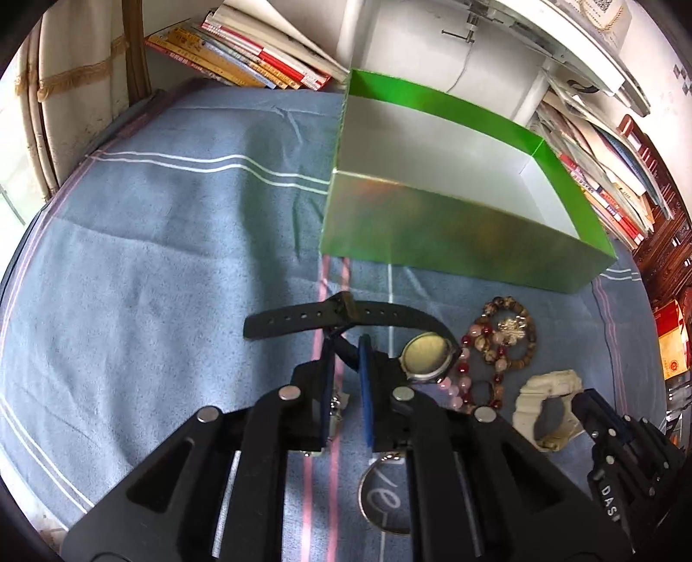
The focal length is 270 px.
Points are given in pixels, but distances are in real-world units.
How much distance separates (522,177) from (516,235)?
0.790ft

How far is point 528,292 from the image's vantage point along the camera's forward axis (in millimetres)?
201

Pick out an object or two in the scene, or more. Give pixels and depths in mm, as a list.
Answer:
- black watch (346,317): 112 mm

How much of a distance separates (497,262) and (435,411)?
14.5 cm

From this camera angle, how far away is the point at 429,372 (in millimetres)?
128

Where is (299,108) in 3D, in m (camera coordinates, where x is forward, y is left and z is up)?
(0.283, 0.059, 0.209)

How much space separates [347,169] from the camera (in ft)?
0.74

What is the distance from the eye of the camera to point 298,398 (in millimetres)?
75

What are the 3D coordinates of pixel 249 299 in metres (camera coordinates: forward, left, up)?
(0.153, 0.058, -0.015)

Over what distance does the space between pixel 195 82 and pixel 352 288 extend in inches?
17.51

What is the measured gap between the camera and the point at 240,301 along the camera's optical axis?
15.1cm

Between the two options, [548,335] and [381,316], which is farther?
[548,335]

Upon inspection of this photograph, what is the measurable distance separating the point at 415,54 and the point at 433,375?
1.684 ft

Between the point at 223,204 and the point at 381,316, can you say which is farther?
the point at 223,204

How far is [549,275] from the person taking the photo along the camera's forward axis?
18.3 centimetres

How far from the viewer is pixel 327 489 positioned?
0.11m

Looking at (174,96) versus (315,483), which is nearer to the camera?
(315,483)

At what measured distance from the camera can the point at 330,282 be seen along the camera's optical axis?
0.564 feet
